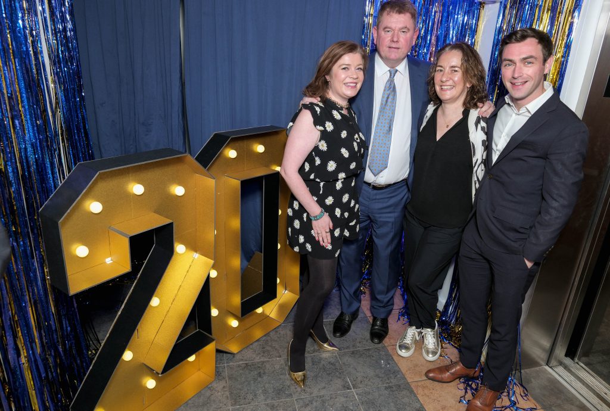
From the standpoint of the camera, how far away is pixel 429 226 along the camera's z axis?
215 cm

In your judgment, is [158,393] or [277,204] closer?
[158,393]

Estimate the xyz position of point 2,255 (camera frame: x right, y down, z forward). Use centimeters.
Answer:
(-69, 11, 97)

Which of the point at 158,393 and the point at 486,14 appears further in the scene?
the point at 486,14

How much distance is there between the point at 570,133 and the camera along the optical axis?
5.20 feet

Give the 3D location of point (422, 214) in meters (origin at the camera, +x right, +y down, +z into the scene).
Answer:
(0.60, 0.04, 2.14)

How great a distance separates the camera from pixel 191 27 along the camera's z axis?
2.21 meters

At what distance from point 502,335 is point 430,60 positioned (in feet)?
5.59

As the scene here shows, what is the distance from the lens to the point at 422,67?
220cm

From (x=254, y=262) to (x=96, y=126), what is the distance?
3.82 feet

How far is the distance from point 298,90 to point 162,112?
2.66ft

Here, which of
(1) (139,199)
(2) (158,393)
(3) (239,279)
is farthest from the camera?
(3) (239,279)

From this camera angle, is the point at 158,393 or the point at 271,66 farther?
the point at 271,66

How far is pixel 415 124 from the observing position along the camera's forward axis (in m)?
2.18

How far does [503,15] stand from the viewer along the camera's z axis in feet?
7.34

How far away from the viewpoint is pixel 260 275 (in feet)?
8.41

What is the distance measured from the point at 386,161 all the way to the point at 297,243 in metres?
0.64

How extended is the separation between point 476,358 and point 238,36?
2.14 meters

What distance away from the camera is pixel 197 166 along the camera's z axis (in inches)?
70.2

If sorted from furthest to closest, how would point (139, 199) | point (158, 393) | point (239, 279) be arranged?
point (239, 279)
point (158, 393)
point (139, 199)

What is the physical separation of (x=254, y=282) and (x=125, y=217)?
3.77ft

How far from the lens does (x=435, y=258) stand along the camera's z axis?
2.17 metres

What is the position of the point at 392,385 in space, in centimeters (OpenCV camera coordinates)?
(45, 94, 220)
